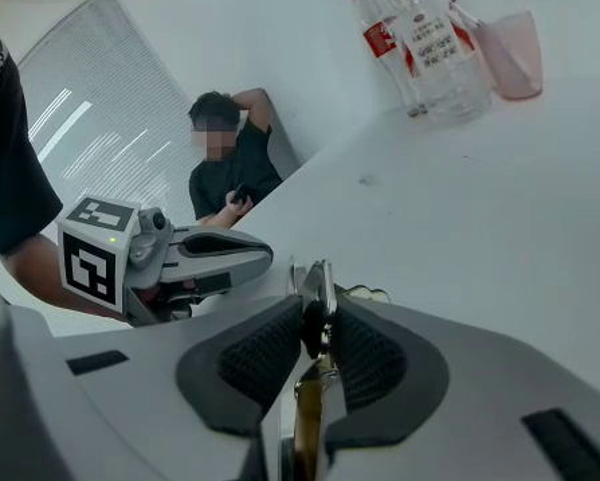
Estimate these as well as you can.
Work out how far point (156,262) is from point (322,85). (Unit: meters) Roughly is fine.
0.54 m
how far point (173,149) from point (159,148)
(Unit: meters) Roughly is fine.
0.09 m
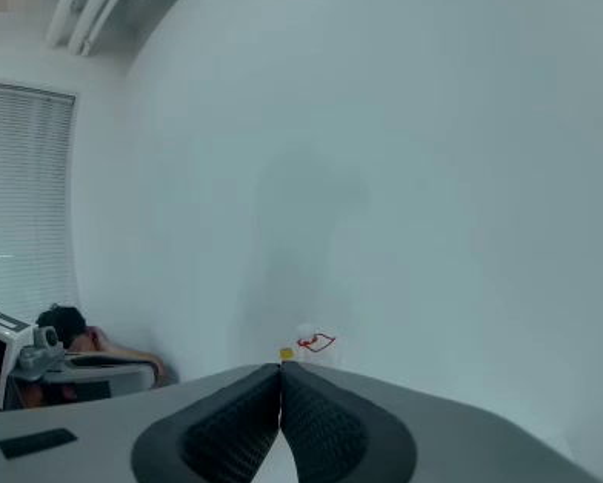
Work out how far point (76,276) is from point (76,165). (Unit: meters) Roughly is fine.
0.64 m
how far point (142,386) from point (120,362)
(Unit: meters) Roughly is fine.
0.03 m
